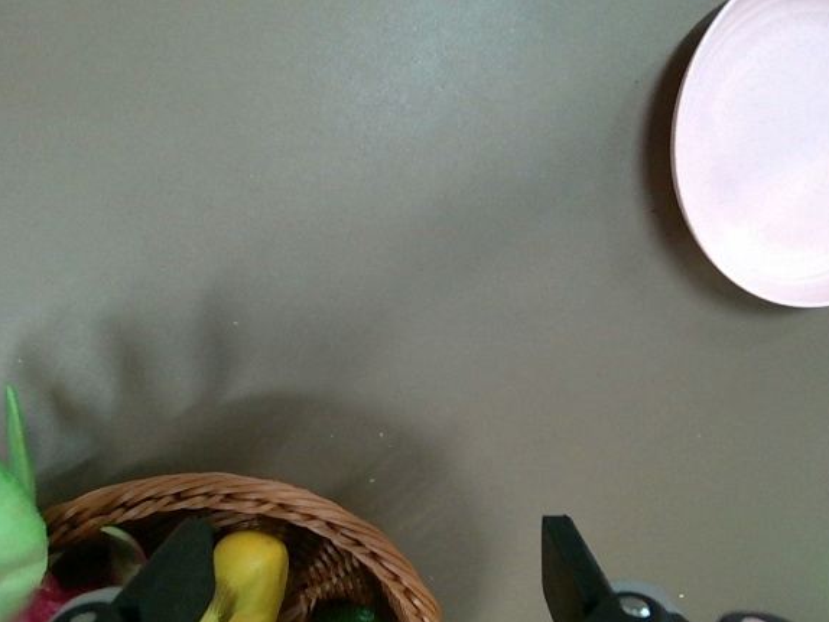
**Question:** How far is the yellow banana from my fingertips, in cm? Answer in JSON.
**Answer:** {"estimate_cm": 11.4}

**Question:** Is the pale pink plate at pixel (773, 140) located at the right of the gripper, in this picture? Answer in JSON.
**Answer:** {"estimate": true}

**Question:** From the fingertips, how far forward (along the gripper axis) is the wicker basket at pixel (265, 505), in cm? Answer in JSON.
**Answer:** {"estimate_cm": 8.9}

**Question:** Could you tell me how far to the left or right the wicker basket is from the fingers, in cm? Answer in JSON. Count left as positive.
**Answer:** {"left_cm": 5.7}

**Question:** What's the along-axis gap between the gripper tips and the pale pink plate, in cm? Answer in JSON.
**Answer:** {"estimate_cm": 18.2}

